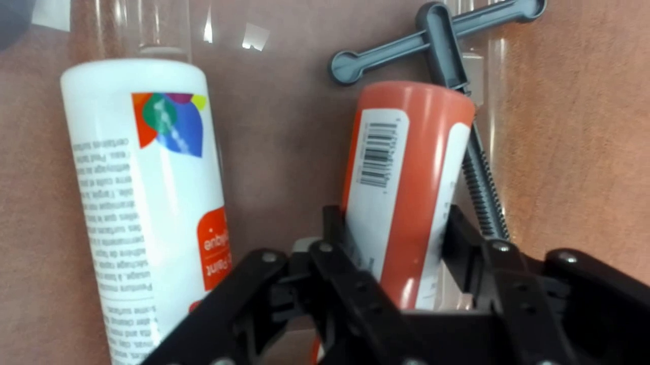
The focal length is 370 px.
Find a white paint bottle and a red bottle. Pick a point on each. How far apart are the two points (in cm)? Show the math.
White paint bottle: at (137, 203), depth ≈ 13.6 cm
Red bottle: at (421, 151), depth ≈ 13.7 cm
Gap in the image plane ≈ 10.5 cm
Depth gap = 13.7 − 13.6 = 0.1 cm
Distance = √(gap in the image plane² + depth gap²) = √(10.5² + 0.1²) = 10.5 cm
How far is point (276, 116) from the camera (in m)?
0.186
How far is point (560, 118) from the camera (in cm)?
21.8
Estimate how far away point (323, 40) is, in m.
0.189
